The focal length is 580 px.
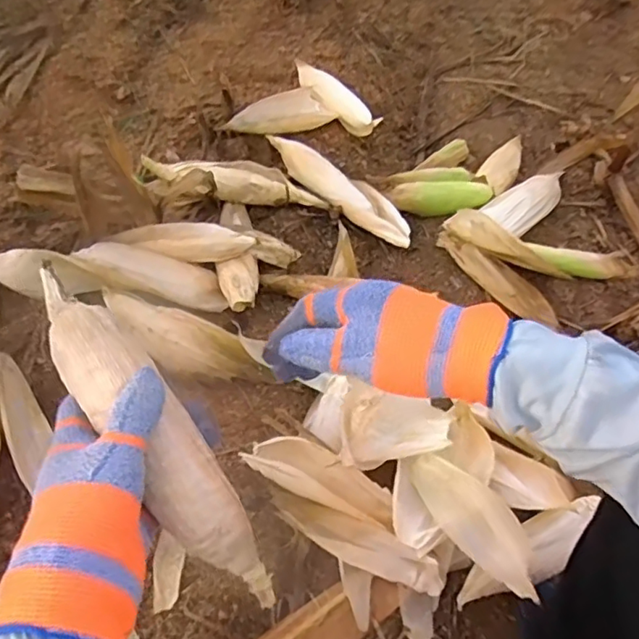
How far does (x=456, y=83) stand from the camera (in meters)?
1.169

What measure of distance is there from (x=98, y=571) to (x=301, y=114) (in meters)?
0.912

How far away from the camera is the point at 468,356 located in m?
0.301

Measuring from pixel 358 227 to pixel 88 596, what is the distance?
2.517 ft

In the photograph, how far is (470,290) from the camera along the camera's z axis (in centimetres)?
92.1

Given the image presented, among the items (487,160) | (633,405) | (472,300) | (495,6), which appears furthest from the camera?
(495,6)

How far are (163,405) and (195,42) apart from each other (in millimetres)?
1015

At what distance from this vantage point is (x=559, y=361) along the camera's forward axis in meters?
0.280

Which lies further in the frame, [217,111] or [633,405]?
[217,111]

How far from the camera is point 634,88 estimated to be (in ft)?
3.755

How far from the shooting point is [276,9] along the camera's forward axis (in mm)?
1218

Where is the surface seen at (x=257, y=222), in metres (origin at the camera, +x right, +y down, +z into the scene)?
(-0.100, -0.157, 0.936)

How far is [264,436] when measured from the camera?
0.753m

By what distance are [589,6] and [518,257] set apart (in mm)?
784

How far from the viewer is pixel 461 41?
49.09 inches

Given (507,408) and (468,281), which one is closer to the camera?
(507,408)

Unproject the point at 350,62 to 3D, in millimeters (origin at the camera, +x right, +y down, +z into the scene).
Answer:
(61, -510, 1148)

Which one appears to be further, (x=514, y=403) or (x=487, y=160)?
(x=487, y=160)

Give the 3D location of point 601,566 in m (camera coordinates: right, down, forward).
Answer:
(0.228, 0.200, 0.467)

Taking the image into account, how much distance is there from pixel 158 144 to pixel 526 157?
0.664 metres

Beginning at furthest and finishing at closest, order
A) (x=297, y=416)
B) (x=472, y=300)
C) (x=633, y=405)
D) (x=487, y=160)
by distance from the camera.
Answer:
(x=487, y=160)
(x=472, y=300)
(x=297, y=416)
(x=633, y=405)

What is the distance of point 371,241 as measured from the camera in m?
0.955

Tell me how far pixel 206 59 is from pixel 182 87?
80mm
